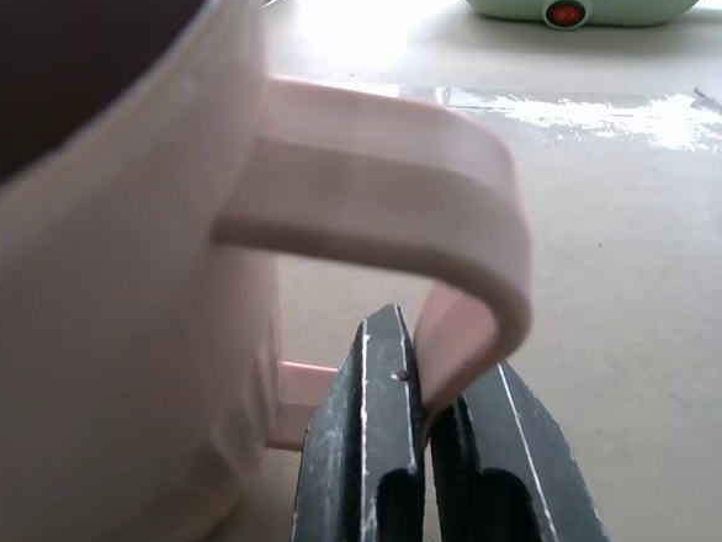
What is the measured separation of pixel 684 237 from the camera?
5.87 inches

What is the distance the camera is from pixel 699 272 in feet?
0.448

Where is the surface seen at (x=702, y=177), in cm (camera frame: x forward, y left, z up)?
(17.4, -12.4, 3.4)

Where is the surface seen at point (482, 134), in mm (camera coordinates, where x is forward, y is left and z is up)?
(63, -16, 18)

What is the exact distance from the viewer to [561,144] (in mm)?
196

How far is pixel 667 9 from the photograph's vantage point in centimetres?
30.0

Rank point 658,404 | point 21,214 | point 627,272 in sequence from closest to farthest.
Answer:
point 21,214, point 658,404, point 627,272

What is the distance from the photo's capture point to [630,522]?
87 mm

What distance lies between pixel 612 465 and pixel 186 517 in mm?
80

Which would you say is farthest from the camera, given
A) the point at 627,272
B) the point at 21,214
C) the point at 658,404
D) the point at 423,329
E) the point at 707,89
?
the point at 707,89

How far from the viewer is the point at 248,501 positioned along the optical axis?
84 mm

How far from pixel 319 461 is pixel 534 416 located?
0.096 ft

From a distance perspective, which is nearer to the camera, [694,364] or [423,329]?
[423,329]

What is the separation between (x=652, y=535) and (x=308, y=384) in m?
0.068

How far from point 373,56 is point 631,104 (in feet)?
0.443

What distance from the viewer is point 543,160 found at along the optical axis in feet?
0.614

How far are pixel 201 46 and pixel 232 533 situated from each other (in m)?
0.076

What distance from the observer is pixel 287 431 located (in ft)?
0.297

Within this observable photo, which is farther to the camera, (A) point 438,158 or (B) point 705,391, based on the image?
(B) point 705,391

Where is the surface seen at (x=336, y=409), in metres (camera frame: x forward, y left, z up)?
(0.067, 0.003, -0.019)

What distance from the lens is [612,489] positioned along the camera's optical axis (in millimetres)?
92

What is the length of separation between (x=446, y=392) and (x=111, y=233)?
0.154ft

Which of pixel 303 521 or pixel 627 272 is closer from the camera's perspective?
pixel 303 521
